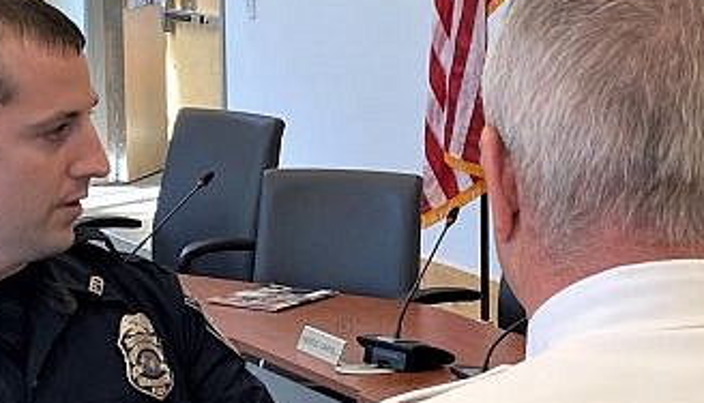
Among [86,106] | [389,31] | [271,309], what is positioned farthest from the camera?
[389,31]

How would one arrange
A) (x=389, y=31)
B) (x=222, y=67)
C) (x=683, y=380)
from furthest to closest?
(x=222, y=67)
(x=389, y=31)
(x=683, y=380)

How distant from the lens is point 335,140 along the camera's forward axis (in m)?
8.08

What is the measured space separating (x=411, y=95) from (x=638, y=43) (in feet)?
20.6

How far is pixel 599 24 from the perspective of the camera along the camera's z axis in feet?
3.86

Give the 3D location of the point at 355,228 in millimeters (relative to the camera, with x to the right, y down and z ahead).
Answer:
(8, 72, 5011)

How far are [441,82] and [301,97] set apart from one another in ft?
6.46

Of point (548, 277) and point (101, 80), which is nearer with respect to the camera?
point (548, 277)

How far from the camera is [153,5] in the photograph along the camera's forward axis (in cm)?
1024

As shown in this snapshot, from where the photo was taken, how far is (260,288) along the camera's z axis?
4.69 m

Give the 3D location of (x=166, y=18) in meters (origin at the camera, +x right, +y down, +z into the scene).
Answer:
(-1.01, -1.00, 10.19)

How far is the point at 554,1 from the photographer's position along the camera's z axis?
3.95 feet

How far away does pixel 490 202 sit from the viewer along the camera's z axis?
1242mm

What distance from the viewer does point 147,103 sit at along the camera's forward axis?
1036 centimetres

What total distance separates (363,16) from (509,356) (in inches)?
154

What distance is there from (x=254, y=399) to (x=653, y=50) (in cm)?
109

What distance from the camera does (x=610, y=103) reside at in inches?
45.8

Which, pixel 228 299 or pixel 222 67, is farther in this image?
pixel 222 67

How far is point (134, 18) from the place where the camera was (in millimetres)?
10245

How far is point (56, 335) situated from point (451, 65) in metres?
4.44

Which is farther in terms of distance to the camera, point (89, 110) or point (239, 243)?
point (239, 243)

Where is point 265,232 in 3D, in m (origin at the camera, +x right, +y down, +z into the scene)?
(-0.24, 0.08, 5.09)

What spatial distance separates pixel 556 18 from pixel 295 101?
23.6ft
